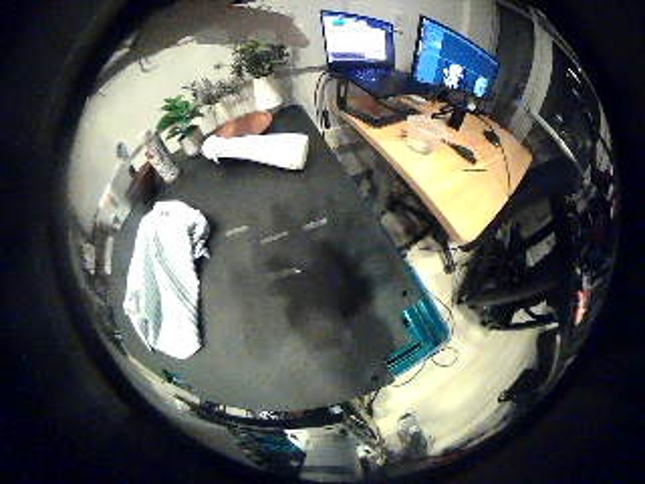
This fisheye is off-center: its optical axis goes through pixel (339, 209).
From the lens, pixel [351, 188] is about 30.5 centimeters away.
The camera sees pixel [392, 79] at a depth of 42.6 centimeters.
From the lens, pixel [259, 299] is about 18.3 centimeters away.
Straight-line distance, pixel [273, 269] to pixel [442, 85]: 109.1 centimeters.
